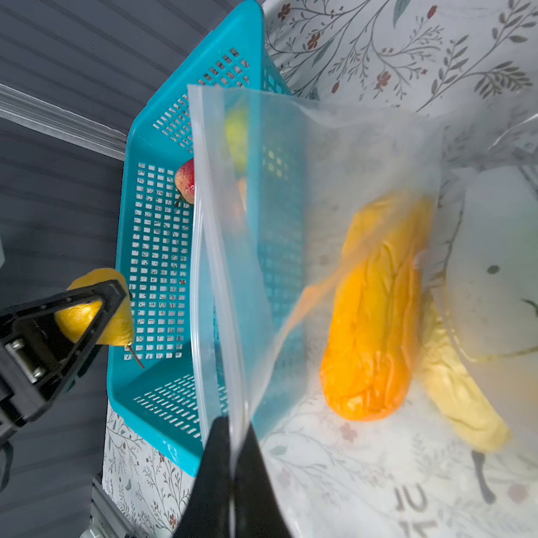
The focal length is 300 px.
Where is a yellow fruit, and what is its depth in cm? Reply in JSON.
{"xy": [373, 344], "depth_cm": 16.4}
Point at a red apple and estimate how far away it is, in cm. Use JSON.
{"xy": [184, 178], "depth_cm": 40.1}
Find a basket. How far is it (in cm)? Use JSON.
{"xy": [152, 395], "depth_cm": 34.1}
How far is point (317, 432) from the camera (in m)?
0.268
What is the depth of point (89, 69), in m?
0.569
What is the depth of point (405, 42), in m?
0.247
